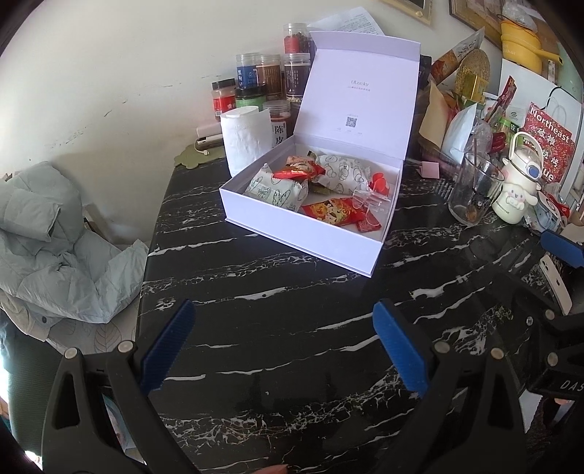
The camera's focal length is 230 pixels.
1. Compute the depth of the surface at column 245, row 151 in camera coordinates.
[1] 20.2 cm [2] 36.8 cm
2
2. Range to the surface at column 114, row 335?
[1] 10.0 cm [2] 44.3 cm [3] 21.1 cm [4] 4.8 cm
2
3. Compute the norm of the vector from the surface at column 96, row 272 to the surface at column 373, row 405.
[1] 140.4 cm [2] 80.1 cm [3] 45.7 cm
2
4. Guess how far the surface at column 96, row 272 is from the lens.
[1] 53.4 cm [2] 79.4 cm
1
